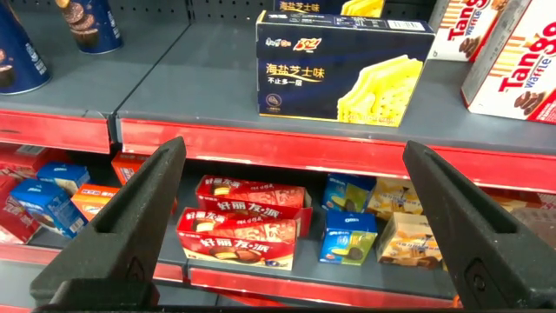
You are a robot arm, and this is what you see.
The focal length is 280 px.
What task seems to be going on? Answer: The gripper seems to be picking or stocking packaged snacks on a shelf.
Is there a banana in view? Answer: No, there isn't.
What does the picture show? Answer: Two dark gripper fingers reach toward store-style shelves with red edges, stocked with colourful snack boxes.
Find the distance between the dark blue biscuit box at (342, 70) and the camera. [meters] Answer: about 0.244 m
